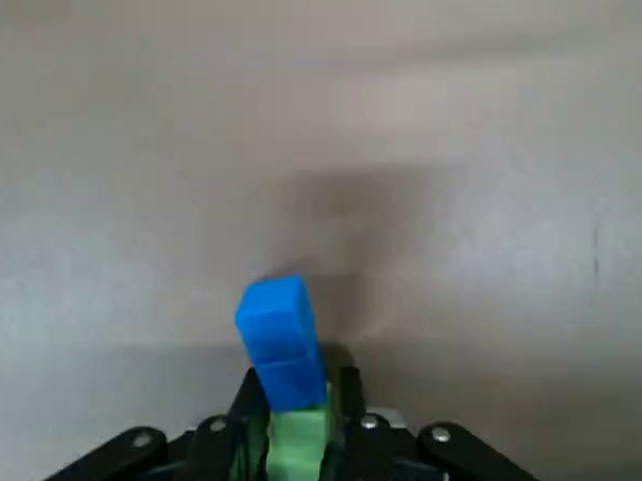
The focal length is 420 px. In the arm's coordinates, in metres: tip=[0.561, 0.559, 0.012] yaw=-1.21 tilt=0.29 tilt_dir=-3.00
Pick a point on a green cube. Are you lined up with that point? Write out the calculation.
Green cube: at (295, 441)
Going straight down, the gripper lands at: (306, 385)
Offset right in the picture ~ 0.000 m
Offset up in the picture ~ 0.004 m
Picture right, in the arm's axes = (cos(yaw), sin(yaw)) = (cos(-1.21), sin(-1.21)) = (0.353, -0.936)
Picture up, in the arm's axes = (-sin(yaw), cos(yaw)) = (0.936, 0.353)
Move = offset right * picture right + offset up * picture up = 0.000 * (0.353, -0.936) + 0.004 * (0.936, 0.353) = (0.004, 0.001) m
New position = tip + move = (0.561, 0.559) + (0.004, 0.001) = (0.565, 0.560) m
Distance to move = sqrt(0.004**2 + 0.001**2) = 0.004 m
Lined up (within 0.02 m)? 0.004 < 0.02, so yes
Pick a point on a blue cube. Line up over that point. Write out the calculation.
Blue cube: at (280, 341)
Going straight down, the gripper lands at: (306, 385)
Offset right in the picture ~ -0.004 m
Offset up in the picture ~ 0.037 m
Picture right, in the arm's axes = (cos(yaw), sin(yaw)) = (cos(-1.21), sin(-1.21)) = (0.353, -0.936)
Picture up, in the arm's axes = (-sin(yaw), cos(yaw)) = (0.936, 0.353)
Move = offset right * picture right + offset up * picture up = -0.004 * (0.353, -0.936) + 0.037 * (0.936, 0.353) = (0.033, 0.017) m
New position = tip + move = (0.561, 0.559) + (0.033, 0.017) = (0.594, 0.576) m
Distance to move = sqrt(0.033**2 + 0.017**2) = 0.037 m
Lined up already (within 0.02 m)? 0.037 >= 0.02, so no
